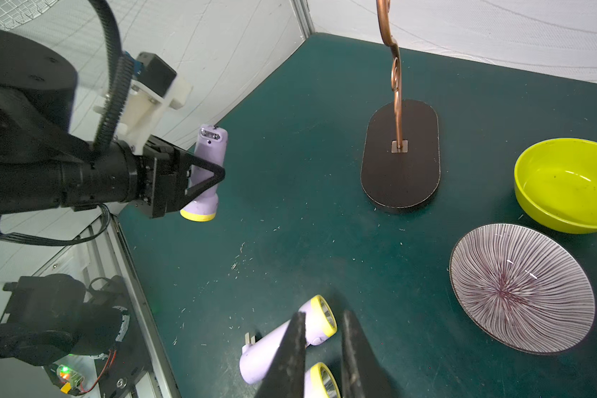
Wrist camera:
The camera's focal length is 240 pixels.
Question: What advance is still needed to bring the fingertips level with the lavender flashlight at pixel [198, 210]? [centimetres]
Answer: 19.3 centimetres or so.

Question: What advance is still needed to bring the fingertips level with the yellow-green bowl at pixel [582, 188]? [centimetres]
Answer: 21.5 centimetres or so.

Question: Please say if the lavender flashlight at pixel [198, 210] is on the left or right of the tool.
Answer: From what I can see, left.

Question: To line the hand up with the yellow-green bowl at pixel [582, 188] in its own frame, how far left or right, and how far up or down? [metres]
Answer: Aligning the claw with the yellow-green bowl at pixel [582, 188] in the gripper's frame takes 0.335 metres to the right and 0.050 metres down.

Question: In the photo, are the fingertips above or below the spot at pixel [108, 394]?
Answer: The fingertips appear above the spot at pixel [108, 394] in the photo.

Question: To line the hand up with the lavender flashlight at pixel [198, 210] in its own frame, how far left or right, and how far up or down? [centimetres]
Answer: The alignment correction needed for the lavender flashlight at pixel [198, 210] in the gripper's own frame is 15.4 centimetres to the left and 6.9 centimetres down.

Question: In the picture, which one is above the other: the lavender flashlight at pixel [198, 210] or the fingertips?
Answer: The lavender flashlight at pixel [198, 210] appears above the fingertips in the picture.

